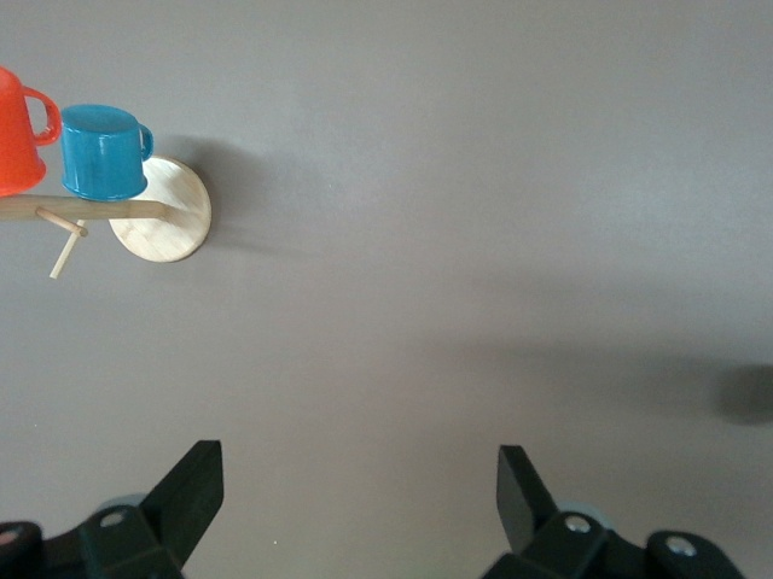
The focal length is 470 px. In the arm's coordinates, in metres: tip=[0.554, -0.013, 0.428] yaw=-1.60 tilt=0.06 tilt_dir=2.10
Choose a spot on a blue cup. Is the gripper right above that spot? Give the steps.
Blue cup: at (105, 145)
Where the gripper would land: (401, 302)
Offset right in the picture ~ -0.264 m
Offset up in the picture ~ 0.170 m
Picture right, in the arm's axes = (cos(yaw), sin(yaw)) = (cos(-1.60), sin(-1.60)) = (-0.029, -1.000)
Picture up, in the arm's axes = (-sin(yaw), cos(yaw)) = (1.000, -0.029)
Move = offset right * picture right + offset up * picture up = -0.264 * (-0.029, -1.000) + 0.170 * (1.000, -0.029) = (0.178, 0.259) m
Target = tip + move = (0.554, -0.013) + (0.178, 0.259) = (0.732, 0.246) m
Distance to move = sqrt(0.178**2 + 0.259**2) = 0.314 m
Lined up (within 0.02 m)? 0.314 >= 0.02, so no
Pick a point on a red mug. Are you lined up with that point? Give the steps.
Red mug: at (22, 169)
Where the gripper would land: (401, 302)
Offset right in the picture ~ -0.258 m
Offset up in the picture ~ 0.134 m
Picture right, in the arm's axes = (cos(yaw), sin(yaw)) = (cos(-1.60), sin(-1.60)) = (-0.029, -1.000)
Picture up, in the arm's axes = (-sin(yaw), cos(yaw)) = (1.000, -0.029)
Move = offset right * picture right + offset up * picture up = -0.258 * (-0.029, -1.000) + 0.134 * (1.000, -0.029) = (0.141, 0.254) m
Target = tip + move = (0.554, -0.013) + (0.141, 0.254) = (0.695, 0.241) m
Distance to move = sqrt(0.141**2 + 0.254**2) = 0.291 m
Lined up (within 0.02 m)? 0.291 >= 0.02, so no
